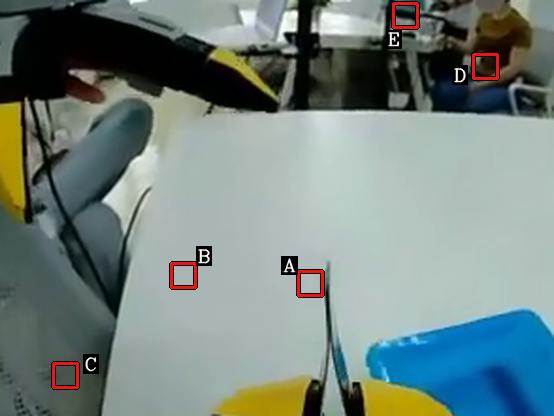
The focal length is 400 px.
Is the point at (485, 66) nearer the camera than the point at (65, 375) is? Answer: nope
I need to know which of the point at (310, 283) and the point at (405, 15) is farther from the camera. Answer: the point at (405, 15)
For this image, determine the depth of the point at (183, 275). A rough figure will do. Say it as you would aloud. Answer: thirty-three centimetres
